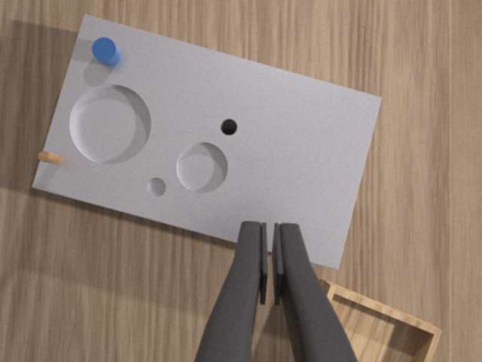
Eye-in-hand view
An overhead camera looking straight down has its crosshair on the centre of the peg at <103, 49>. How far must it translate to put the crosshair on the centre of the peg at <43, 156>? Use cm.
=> 6.7 cm
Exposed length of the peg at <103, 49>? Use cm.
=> 0.9 cm
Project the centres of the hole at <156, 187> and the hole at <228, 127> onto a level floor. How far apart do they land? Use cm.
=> 5.5 cm
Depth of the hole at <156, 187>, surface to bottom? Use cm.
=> 0.5 cm
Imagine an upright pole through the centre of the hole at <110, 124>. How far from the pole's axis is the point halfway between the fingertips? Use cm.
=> 10.3 cm
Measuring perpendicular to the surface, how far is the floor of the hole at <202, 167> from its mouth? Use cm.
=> 0.5 cm
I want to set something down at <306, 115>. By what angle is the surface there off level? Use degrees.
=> 0°
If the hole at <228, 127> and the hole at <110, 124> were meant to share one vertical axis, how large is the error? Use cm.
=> 6.8 cm
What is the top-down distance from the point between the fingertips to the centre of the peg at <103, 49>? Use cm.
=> 13.1 cm
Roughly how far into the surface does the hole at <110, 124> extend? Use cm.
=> 0.5 cm
